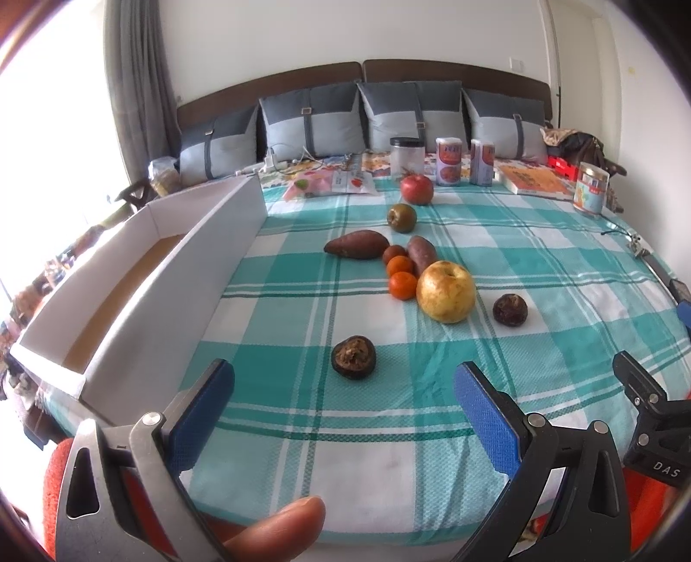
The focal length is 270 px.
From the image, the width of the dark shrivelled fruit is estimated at 3.8 centimeters.
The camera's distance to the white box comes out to 23.1 centimeters.
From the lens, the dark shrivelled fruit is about 21.3 centimeters away.
